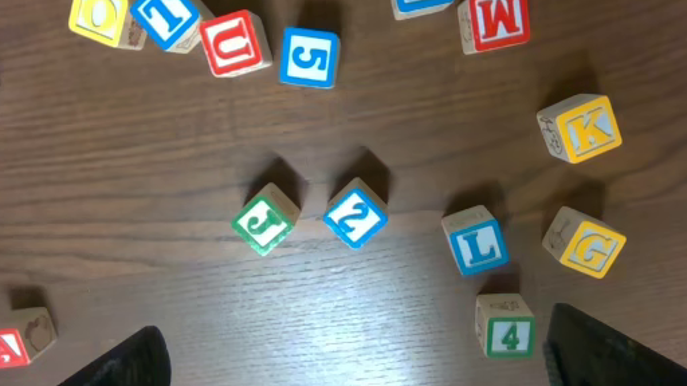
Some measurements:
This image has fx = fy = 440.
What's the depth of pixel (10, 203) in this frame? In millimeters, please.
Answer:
approximately 307 mm
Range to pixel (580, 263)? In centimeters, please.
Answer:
approximately 26.4 cm
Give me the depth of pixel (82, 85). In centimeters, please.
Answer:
approximately 28.3 cm
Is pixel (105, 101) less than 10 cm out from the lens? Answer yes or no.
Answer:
no
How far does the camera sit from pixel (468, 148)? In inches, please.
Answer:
approximately 11.0 in
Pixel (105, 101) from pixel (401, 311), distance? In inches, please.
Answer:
approximately 9.8 in
